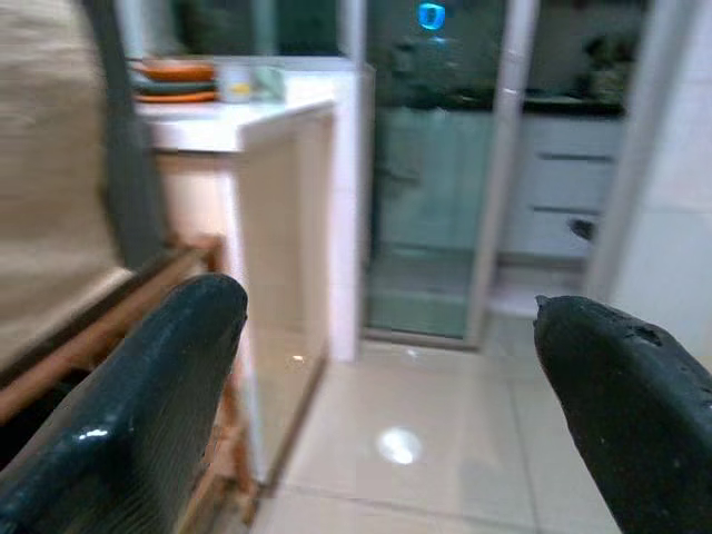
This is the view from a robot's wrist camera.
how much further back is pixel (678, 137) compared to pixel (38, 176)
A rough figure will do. About 51 cm
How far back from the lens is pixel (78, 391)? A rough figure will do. About 6 cm
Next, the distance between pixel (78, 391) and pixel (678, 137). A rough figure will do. About 108 cm
